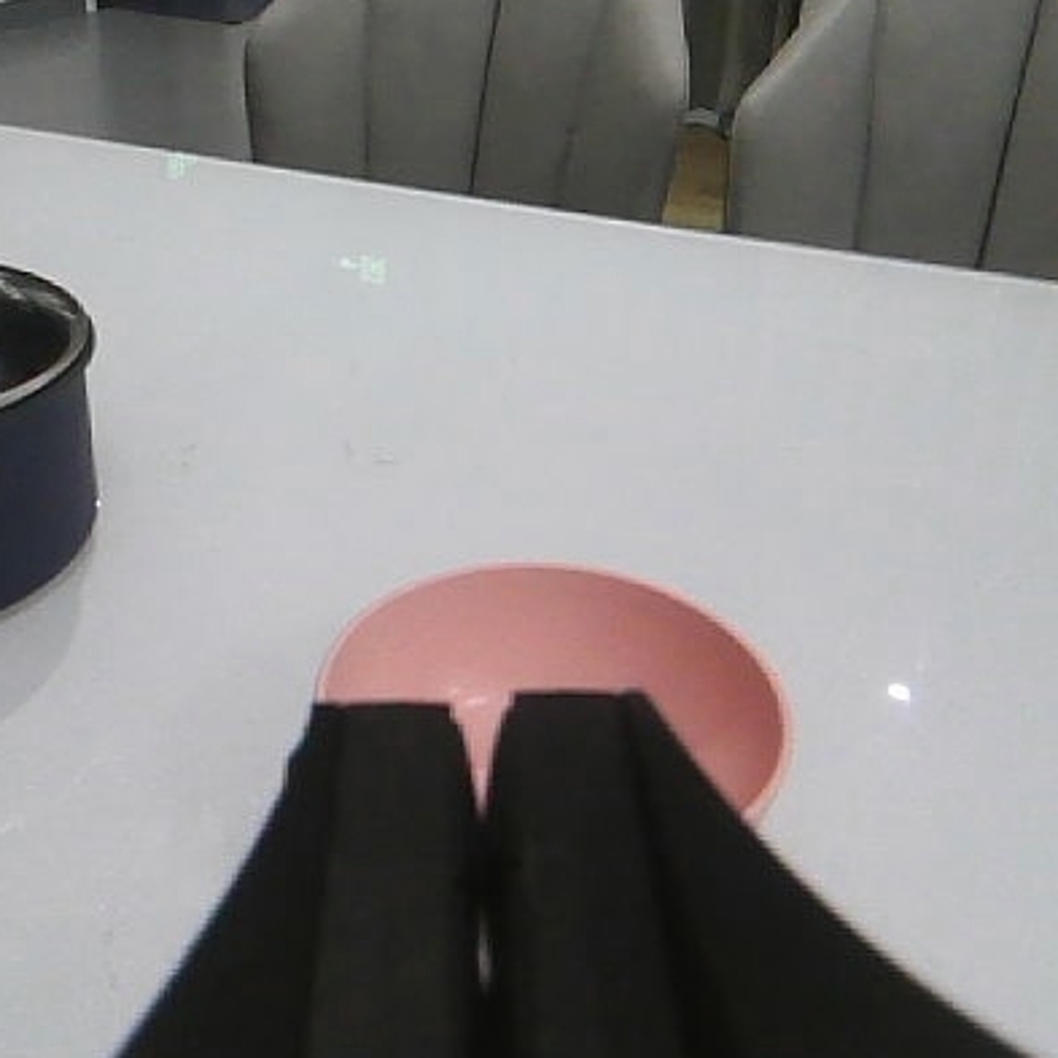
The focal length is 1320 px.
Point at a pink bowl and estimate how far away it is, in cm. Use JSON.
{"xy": [467, 639], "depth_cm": 43.0}
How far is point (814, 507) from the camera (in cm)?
59.1
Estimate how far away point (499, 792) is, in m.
0.098
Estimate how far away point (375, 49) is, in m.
1.451
